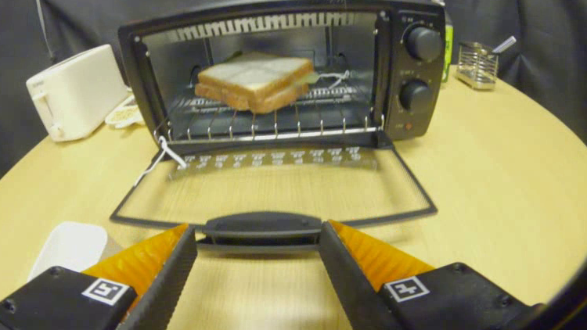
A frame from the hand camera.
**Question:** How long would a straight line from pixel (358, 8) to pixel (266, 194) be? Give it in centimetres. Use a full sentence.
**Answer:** Pixel (358, 8) and pixel (266, 194) sit about 21.9 cm from each other.

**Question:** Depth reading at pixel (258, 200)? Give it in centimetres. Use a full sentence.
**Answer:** Seen from the camera, pixel (258, 200) lies at a depth of 23.8 cm.

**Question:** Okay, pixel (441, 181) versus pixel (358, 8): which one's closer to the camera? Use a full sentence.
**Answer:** Comparing how far pixel (441, 181) and pixel (358, 8) are from the camera, the nearer is pixel (358, 8).

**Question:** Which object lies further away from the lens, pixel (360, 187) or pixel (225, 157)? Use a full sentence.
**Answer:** Between pixel (225, 157) and pixel (360, 187), the one that lies farther from the camera is pixel (225, 157).

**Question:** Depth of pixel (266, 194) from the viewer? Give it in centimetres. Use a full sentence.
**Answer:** Looking through the camera, pixel (266, 194) is about 24.4 cm away.

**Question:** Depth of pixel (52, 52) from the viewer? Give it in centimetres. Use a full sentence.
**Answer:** Looking through the camera, pixel (52, 52) is about 47.7 cm away.

